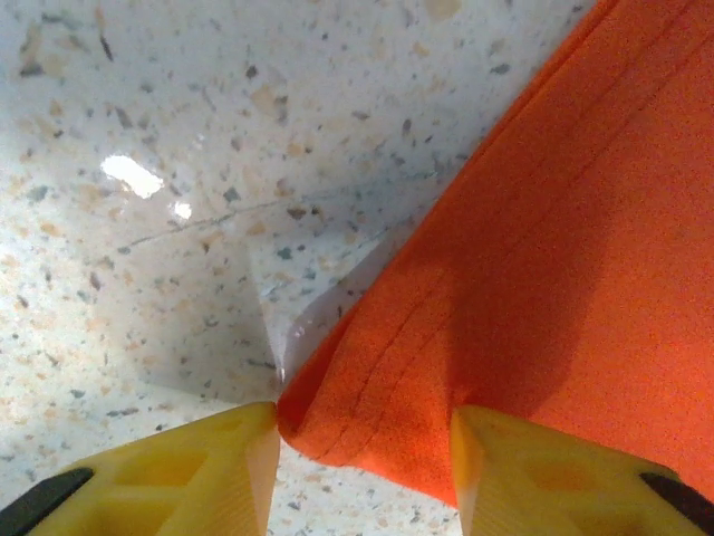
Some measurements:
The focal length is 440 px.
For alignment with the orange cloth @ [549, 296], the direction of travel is right.
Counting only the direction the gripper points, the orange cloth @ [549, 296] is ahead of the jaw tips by 0.6 centimeters.
